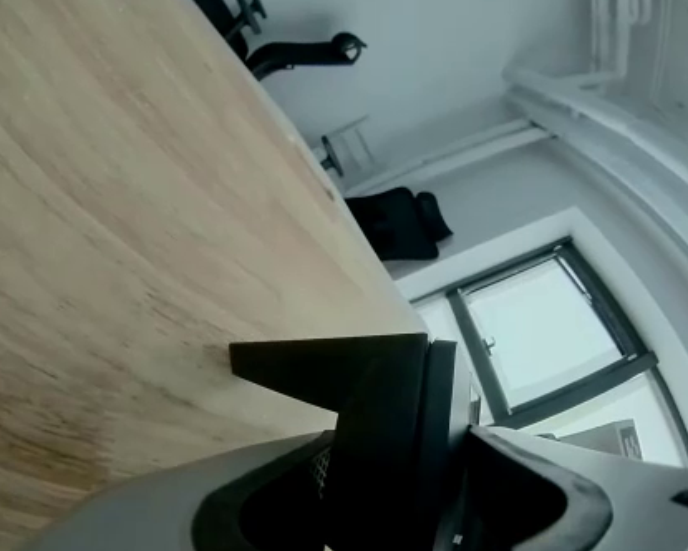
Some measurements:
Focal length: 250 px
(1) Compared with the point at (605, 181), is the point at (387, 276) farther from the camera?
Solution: nope
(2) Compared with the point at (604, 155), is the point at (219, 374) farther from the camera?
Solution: nope
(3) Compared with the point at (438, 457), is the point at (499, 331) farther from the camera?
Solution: yep
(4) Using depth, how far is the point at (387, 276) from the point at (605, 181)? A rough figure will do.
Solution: approximately 1.61 m
